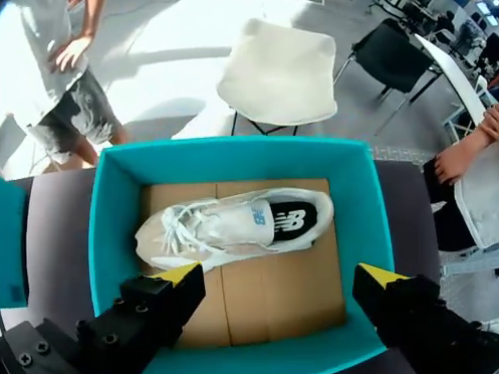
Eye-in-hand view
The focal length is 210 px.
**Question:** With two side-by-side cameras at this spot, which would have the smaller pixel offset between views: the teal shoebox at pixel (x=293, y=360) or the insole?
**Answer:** the insole

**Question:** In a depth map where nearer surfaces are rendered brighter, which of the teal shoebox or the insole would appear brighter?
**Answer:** the teal shoebox

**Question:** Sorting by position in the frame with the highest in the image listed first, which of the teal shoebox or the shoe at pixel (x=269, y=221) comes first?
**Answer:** the shoe

